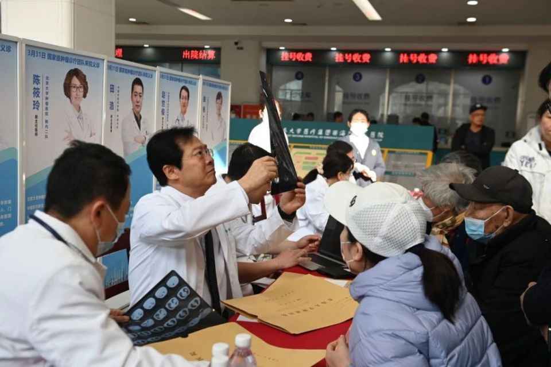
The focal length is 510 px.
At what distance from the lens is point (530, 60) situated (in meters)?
10.6

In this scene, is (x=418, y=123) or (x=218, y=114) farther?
(x=418, y=123)

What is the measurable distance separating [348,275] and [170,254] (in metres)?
0.90

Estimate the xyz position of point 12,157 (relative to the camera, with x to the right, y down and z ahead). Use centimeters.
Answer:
(-138, -14, 269)

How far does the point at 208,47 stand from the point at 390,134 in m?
6.00

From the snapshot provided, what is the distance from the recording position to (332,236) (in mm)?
2717

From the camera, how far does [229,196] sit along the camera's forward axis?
172cm

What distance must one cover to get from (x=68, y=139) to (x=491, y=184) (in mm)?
2385

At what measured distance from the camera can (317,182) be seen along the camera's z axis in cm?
381

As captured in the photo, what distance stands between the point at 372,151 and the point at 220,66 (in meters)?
7.65

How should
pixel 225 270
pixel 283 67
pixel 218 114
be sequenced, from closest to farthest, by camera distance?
pixel 225 270
pixel 218 114
pixel 283 67

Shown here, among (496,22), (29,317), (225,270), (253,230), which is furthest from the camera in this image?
(496,22)

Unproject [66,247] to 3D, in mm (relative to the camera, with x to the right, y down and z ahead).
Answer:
(-425, 131, 1044)

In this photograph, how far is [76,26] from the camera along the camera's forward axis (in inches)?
159

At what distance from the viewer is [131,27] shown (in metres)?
11.8

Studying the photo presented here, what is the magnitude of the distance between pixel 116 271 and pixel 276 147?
7.67 ft

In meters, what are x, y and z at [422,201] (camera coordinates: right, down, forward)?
(0.81, 0.10, 2.82)

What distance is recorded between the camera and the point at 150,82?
3.95m

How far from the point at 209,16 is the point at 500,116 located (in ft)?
23.0

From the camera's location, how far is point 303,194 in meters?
2.38

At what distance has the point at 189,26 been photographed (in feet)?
37.7

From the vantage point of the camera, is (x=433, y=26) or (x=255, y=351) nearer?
(x=255, y=351)
